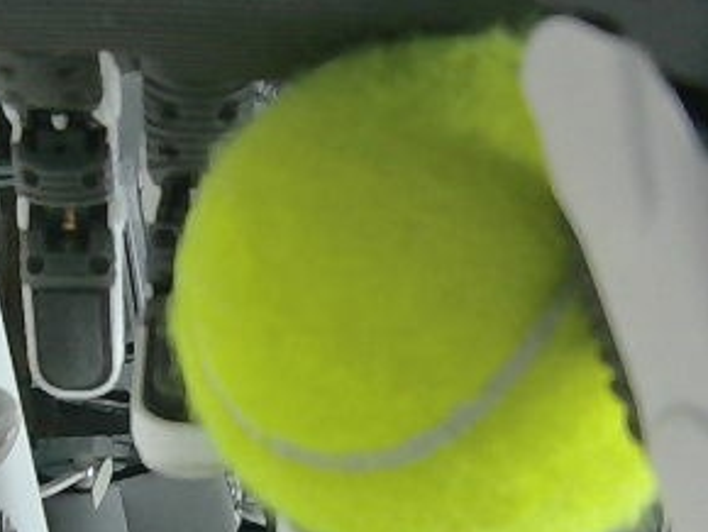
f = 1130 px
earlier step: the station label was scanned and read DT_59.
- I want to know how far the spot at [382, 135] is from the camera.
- ~10.5 centimeters
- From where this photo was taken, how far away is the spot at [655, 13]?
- ~7.6 centimeters
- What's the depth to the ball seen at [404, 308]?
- ~10.5 centimeters
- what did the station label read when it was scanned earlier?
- the station label read DT_59.
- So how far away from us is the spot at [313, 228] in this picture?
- ~10.7 centimeters
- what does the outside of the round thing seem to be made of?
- it looks like fuzzy felt.
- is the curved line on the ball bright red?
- no, the curved line is a greyish white, not red.
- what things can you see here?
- a tennis ball and robotic gripper fingers
